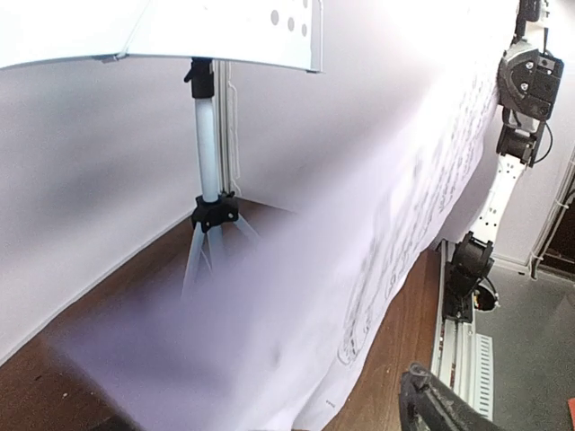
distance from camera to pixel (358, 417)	0.389 m.
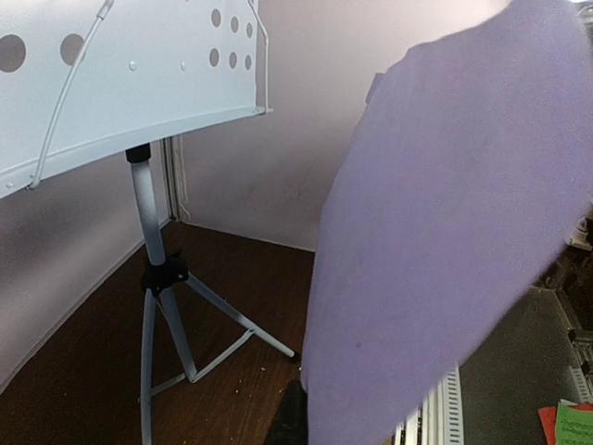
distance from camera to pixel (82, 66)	0.136 m.
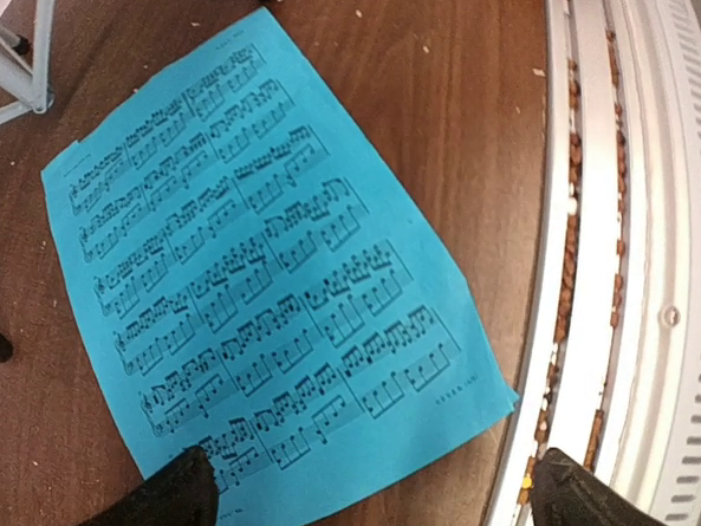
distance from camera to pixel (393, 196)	0.195 m.
